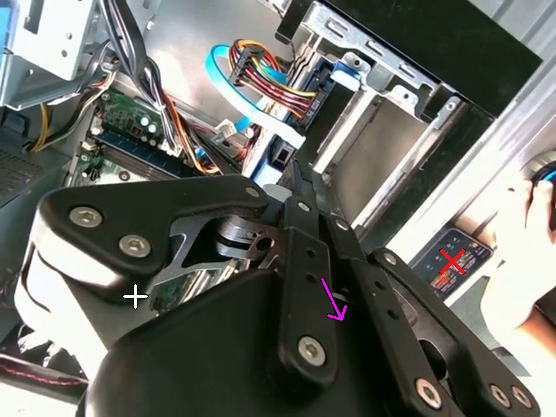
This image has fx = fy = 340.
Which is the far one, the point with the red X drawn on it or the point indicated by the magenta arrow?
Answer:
The point with the red X drawn on it.
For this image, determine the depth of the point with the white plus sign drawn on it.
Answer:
Around 2.8 in.
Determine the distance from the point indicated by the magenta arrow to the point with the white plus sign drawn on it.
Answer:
Around 1.9 in.
